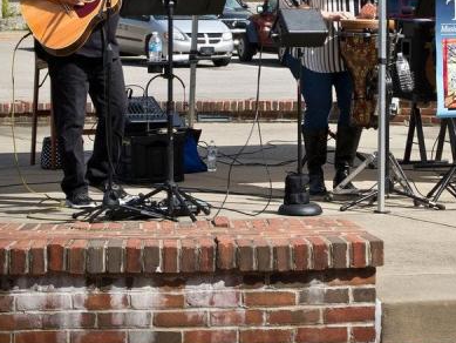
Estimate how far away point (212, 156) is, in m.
10.406
